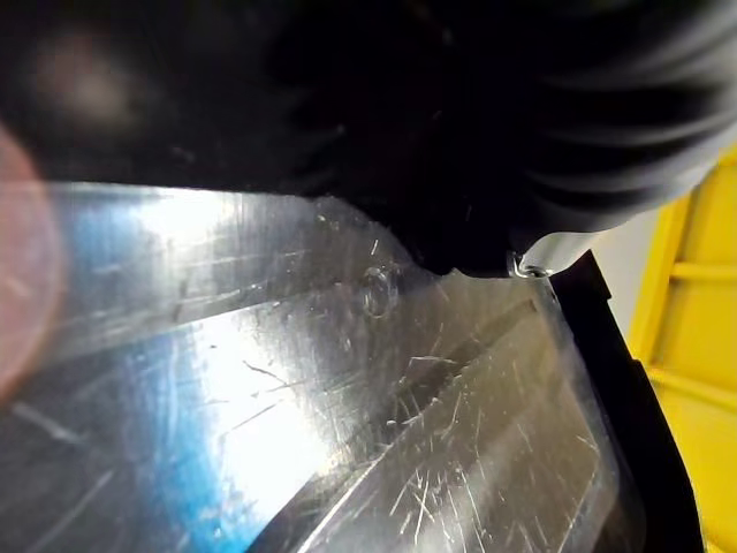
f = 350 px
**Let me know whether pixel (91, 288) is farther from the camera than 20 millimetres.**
Yep

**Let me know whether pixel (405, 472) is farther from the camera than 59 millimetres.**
Yep

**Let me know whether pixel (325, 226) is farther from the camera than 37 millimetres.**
Yep

